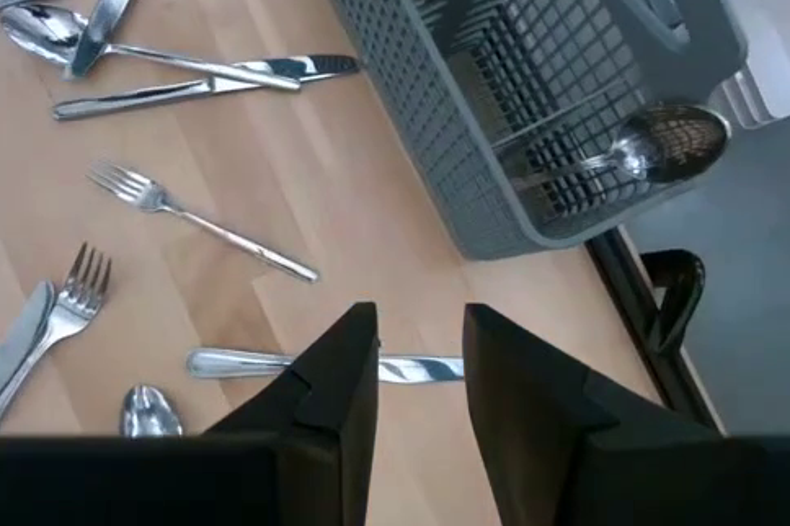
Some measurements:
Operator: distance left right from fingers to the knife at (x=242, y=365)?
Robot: 10.0 centimeters to the left
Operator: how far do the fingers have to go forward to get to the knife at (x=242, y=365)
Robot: 21.6 centimeters
